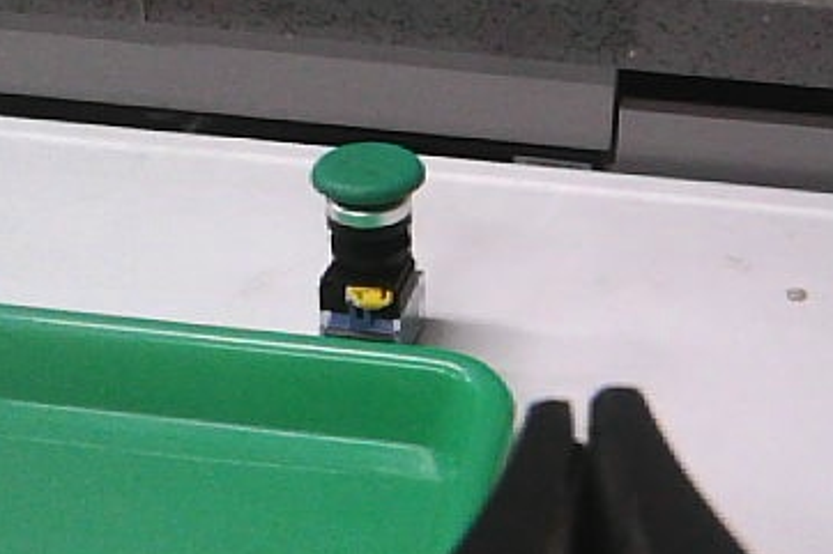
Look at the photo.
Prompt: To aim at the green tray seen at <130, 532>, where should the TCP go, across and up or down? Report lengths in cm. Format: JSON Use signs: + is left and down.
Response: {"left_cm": 13.5, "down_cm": 14.6}

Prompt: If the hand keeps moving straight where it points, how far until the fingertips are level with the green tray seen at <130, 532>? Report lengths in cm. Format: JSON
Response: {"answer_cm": 17.8}

